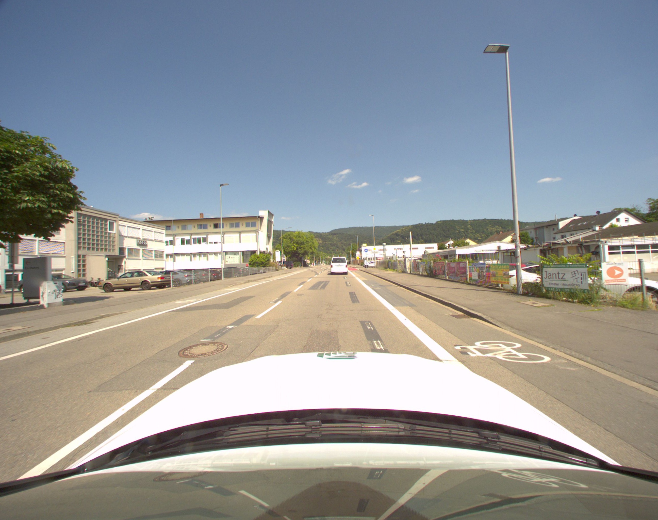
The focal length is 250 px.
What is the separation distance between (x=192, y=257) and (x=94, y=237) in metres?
22.0

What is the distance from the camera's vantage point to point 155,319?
7.53 metres

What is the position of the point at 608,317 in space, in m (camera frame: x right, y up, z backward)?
(6.18, -1.30, -5.53)

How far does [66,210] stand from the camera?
936 cm

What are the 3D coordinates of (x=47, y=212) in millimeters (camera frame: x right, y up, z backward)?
(-10222, 1632, -8780)

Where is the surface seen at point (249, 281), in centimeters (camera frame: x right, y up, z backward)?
(-779, -212, -2282)

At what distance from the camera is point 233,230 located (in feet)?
171

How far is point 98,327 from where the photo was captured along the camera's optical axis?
6925 millimetres

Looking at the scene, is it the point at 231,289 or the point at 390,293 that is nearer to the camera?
the point at 390,293

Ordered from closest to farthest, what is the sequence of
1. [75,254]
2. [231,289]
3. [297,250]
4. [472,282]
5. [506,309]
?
1. [506,309]
2. [472,282]
3. [231,289]
4. [75,254]
5. [297,250]

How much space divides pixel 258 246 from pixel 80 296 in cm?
3594

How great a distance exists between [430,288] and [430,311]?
15.6ft

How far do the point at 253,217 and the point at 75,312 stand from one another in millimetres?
45187

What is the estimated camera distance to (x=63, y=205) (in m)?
9.31

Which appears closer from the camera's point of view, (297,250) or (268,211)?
(268,211)

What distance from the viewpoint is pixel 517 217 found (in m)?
8.93

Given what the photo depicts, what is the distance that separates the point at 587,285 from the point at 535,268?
1337mm

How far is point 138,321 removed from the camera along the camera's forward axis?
7.20 metres

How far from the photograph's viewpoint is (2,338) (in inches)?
235

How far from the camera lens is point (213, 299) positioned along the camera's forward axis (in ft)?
37.1

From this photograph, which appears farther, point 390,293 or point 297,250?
point 297,250

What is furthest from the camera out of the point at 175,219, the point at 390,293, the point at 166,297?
the point at 175,219

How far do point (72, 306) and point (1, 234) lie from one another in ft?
10.6
